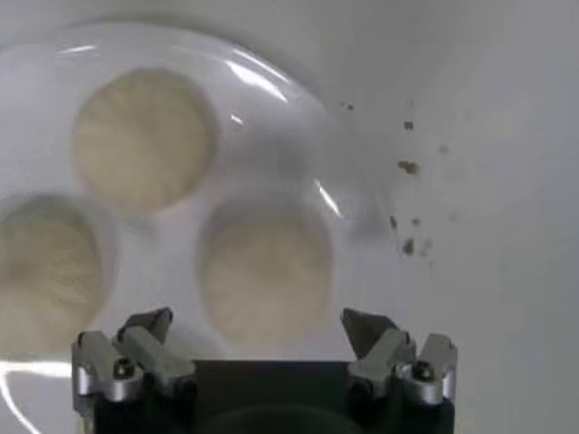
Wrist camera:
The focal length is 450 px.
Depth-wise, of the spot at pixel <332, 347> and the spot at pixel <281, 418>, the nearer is the spot at pixel <281, 418>.
